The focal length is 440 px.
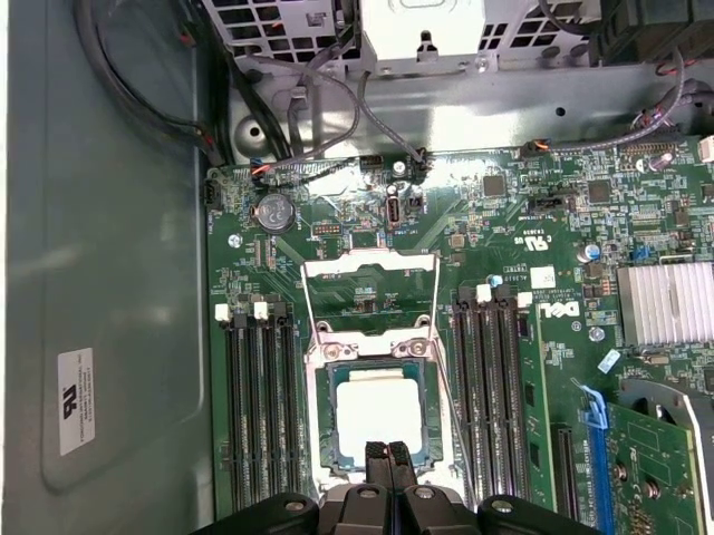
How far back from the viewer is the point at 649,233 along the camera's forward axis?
24.2 cm

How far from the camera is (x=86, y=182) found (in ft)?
0.48

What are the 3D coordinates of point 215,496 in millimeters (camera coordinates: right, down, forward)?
(-75, 120, 235)

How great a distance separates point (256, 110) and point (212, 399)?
0.17 meters

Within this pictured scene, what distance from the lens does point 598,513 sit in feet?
0.75

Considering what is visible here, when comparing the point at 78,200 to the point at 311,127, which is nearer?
the point at 78,200

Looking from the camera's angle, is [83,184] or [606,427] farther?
[606,427]

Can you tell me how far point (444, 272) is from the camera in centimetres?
24.3

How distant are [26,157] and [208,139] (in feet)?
0.38

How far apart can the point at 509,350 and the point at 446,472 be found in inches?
2.85

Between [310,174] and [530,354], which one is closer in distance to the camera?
[530,354]

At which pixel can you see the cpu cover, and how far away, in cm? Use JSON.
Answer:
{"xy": [368, 256], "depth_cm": 24.0}

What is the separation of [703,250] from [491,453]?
161 mm

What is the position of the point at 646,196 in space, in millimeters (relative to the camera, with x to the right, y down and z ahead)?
(162, -43, 244)

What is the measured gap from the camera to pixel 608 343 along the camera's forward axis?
23.8 centimetres

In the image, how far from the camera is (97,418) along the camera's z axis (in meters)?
0.15

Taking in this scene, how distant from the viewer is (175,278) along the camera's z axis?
21.4 cm

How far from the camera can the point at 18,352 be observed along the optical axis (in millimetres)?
115
